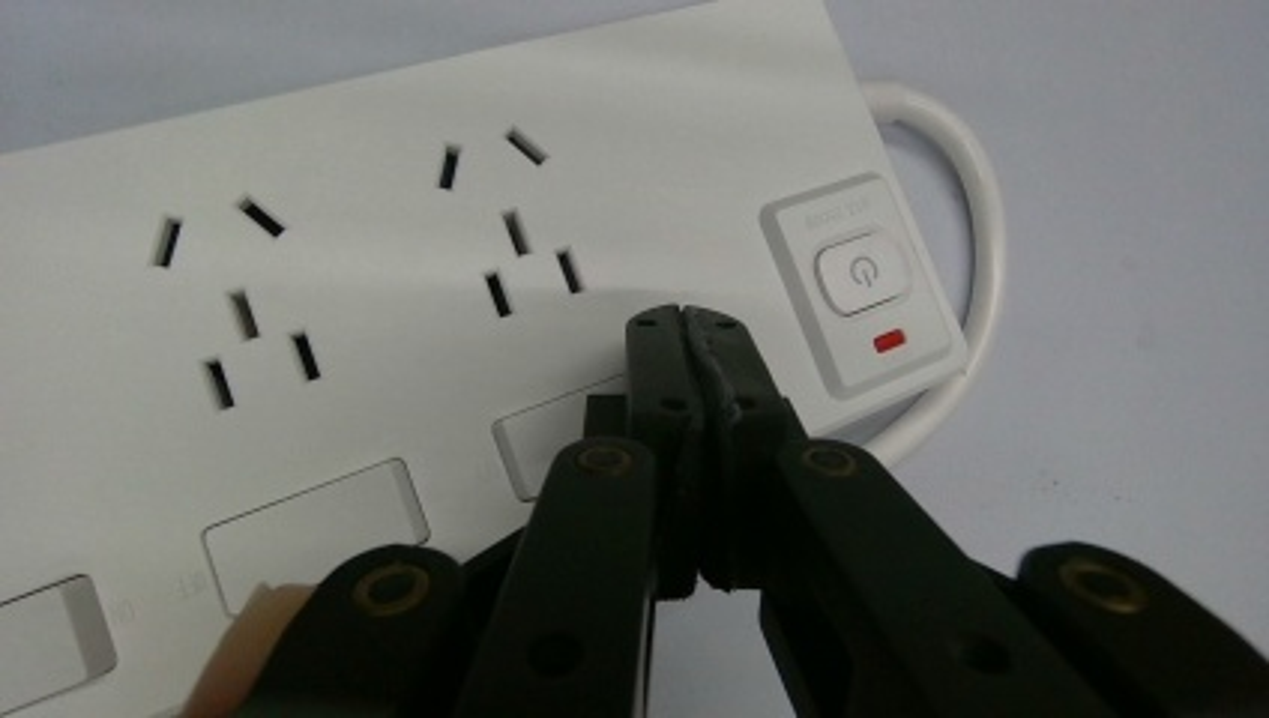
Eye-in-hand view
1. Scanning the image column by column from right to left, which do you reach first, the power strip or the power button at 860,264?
The power button
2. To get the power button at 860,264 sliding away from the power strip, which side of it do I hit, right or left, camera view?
Left
